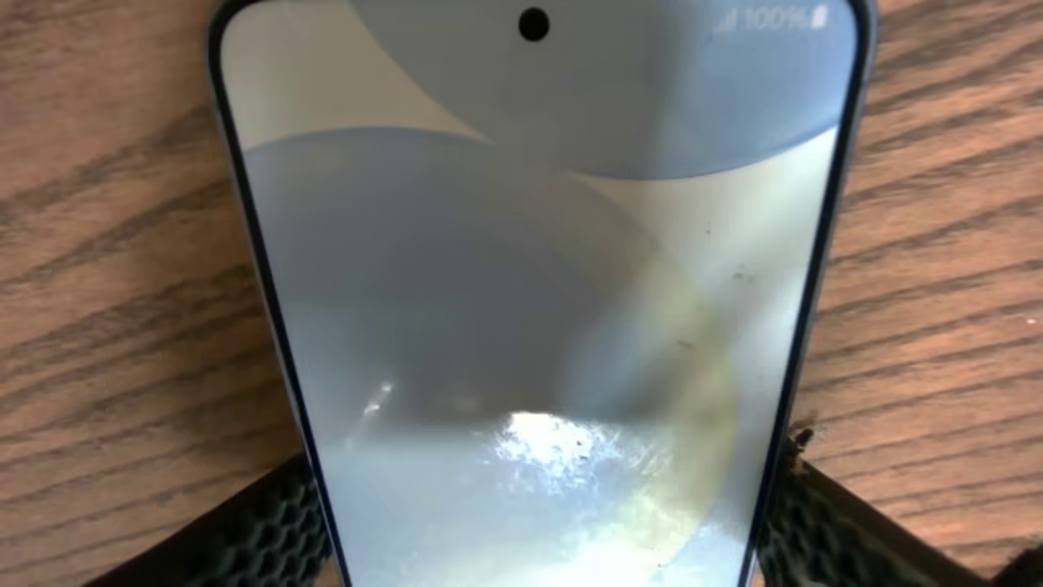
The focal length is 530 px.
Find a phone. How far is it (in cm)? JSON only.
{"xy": [541, 170], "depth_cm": 6.2}
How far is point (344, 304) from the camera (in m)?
0.07
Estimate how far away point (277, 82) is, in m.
0.06
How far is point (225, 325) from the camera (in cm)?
8.3
